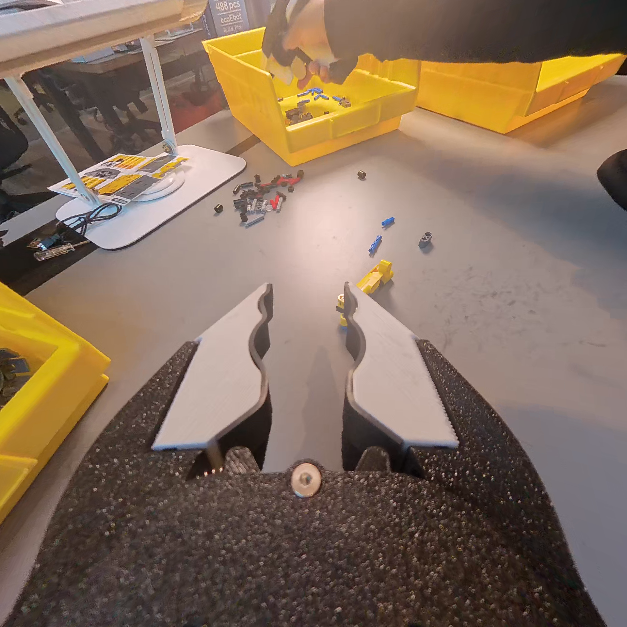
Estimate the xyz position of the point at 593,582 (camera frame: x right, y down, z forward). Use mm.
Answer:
(126, 121, 118)

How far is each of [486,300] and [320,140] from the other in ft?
0.926

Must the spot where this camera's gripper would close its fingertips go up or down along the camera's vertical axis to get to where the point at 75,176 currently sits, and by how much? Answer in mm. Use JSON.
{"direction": "up", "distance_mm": 141}

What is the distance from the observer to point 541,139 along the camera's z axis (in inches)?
13.69

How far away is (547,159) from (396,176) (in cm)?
18.0

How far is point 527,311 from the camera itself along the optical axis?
202 mm

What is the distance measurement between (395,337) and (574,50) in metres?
0.365

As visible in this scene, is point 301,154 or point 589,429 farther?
point 301,154

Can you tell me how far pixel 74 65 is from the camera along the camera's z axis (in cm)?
123.0

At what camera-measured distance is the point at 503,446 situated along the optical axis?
62 mm

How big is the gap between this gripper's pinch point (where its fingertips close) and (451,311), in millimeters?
124

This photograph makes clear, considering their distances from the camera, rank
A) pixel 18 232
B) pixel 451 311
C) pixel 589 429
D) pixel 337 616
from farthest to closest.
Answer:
1. pixel 18 232
2. pixel 451 311
3. pixel 589 429
4. pixel 337 616

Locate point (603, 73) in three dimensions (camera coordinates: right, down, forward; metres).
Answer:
(0.399, -0.329, 0.362)

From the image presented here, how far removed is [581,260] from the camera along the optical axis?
8.88 inches

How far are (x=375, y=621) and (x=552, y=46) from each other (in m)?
0.421

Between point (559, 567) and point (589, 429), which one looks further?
point (589, 429)

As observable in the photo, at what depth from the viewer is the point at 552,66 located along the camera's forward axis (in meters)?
0.418

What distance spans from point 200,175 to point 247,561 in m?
0.430

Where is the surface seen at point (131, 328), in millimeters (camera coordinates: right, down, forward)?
(-158, 13, 228)

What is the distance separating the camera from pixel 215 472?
65 mm

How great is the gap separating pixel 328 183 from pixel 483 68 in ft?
0.841

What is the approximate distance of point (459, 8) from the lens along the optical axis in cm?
25.3

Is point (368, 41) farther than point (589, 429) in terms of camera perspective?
Yes

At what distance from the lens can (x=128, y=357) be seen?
0.694 ft

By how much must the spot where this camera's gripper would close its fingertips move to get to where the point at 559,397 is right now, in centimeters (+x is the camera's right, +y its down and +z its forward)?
(15.4, 6.7, 1.2)

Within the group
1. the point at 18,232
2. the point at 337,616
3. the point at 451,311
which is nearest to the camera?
the point at 337,616

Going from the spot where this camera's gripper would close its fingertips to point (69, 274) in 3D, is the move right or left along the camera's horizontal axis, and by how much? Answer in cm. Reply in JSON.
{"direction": "left", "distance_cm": 25.7}
